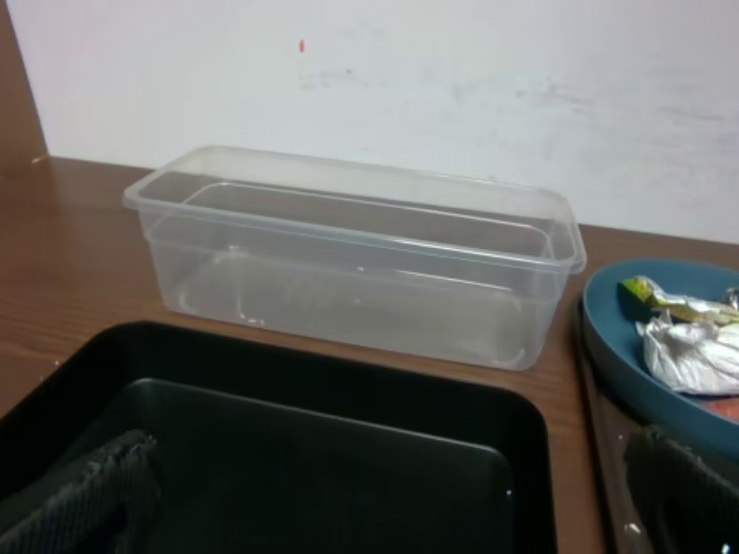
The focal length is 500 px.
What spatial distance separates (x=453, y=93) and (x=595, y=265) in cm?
24.1

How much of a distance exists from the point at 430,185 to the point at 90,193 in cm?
41.0

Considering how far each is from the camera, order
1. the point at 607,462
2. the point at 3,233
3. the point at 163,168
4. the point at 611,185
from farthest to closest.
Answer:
1. the point at 611,185
2. the point at 3,233
3. the point at 163,168
4. the point at 607,462

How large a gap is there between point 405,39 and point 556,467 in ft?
1.45

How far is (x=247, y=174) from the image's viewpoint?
46.3cm

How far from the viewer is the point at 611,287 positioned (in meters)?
0.41

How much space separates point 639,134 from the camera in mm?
530

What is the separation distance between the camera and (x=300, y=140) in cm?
60.8

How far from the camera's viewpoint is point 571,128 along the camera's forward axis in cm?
54.0

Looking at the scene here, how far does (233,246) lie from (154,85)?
373mm

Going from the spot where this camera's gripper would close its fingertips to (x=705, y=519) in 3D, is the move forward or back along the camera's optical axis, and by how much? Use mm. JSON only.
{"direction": "back", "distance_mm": 28}

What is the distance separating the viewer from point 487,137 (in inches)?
22.17

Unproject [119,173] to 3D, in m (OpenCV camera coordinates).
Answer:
(-0.319, -0.133, 0.651)

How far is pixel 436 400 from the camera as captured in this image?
29.6 cm

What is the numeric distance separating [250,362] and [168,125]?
1.429 ft

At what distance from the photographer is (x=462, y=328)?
13.91 inches

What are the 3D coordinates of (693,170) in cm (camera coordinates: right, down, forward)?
(36.0, -11.9, 53.6)

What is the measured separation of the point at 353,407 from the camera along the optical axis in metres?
0.31

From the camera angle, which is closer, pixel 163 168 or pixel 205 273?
pixel 205 273

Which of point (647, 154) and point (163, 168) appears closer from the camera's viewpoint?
point (163, 168)

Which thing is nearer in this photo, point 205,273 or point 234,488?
point 234,488

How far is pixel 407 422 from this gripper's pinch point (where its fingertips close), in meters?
0.22

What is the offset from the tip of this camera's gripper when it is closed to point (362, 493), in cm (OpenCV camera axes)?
(-0.7, 8.3, 17.5)

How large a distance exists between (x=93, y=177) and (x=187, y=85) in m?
0.17

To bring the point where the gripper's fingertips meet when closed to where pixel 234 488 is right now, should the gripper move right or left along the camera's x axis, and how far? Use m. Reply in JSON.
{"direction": "left", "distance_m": 0.075}

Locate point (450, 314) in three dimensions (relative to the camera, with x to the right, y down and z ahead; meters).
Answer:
(0.057, 0.026, 0.348)

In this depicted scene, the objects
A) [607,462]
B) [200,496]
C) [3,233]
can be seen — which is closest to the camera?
[200,496]
